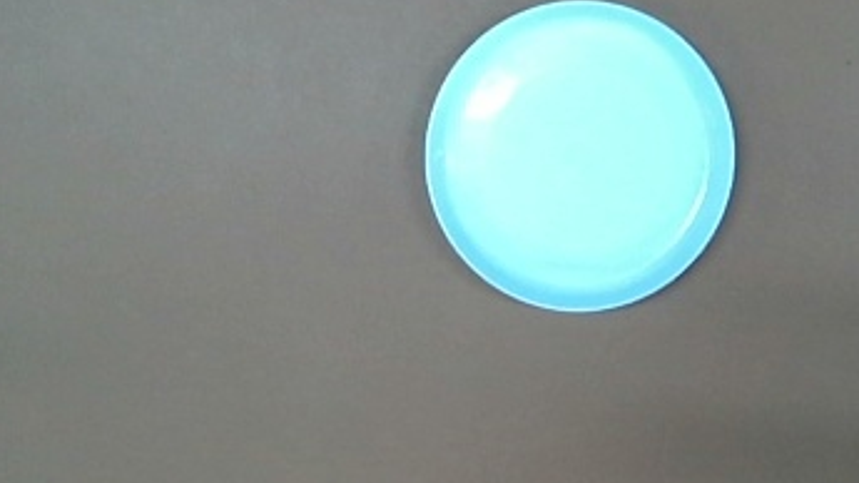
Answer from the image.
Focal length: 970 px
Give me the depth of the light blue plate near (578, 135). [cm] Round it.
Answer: 59
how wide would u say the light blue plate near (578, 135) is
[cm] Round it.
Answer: 19
